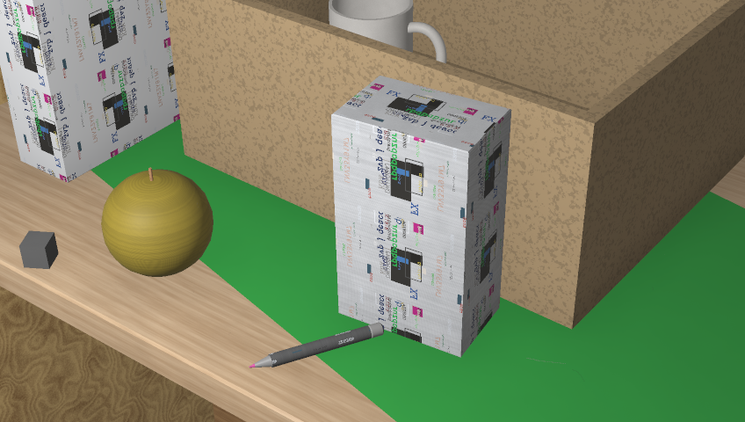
how long is the thing, the box @ (420, 211) 7.1 inches
Width across the box @ (420, 211), please. 4.6 inches
How wide is the cube @ (39, 250) where the fingers would close on it? 1.1 inches
Which is further off, the cube @ (39, 250) or the box @ (420, 211)? the cube
